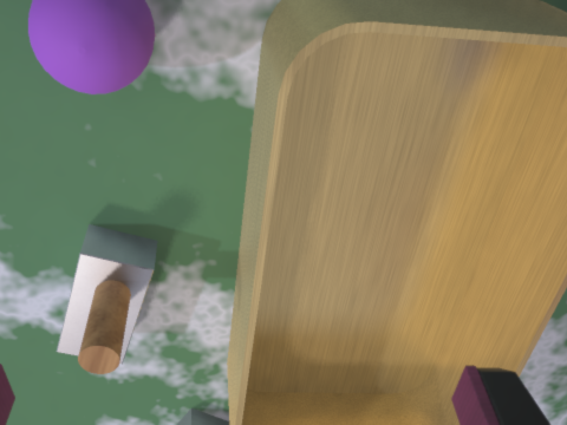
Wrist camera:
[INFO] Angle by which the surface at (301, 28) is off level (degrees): 90°
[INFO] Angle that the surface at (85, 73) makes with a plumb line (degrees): 66°
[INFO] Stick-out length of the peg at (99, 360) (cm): 4 centimetres
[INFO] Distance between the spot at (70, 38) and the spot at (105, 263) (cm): 11 centimetres
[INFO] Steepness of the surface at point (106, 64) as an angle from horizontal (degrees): 24°
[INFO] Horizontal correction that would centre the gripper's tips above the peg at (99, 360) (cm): 10 centimetres
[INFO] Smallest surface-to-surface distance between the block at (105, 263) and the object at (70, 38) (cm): 8 centimetres
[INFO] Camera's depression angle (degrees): 56°
